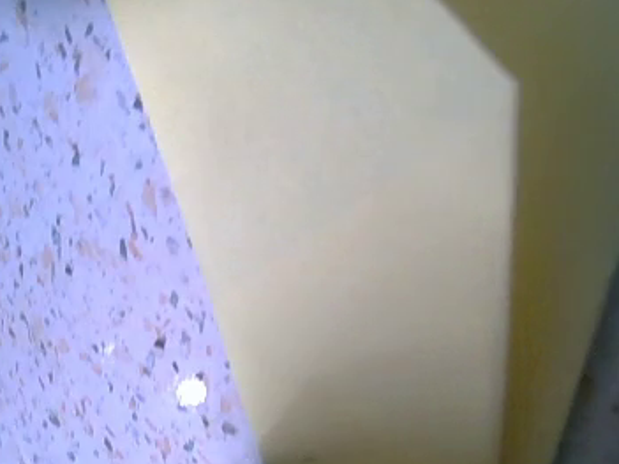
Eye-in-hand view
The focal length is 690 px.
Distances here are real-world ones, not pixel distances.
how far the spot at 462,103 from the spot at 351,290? ~0.023 meters
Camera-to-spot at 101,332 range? ~0.114 meters
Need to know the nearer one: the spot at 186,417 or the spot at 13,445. The spot at 186,417
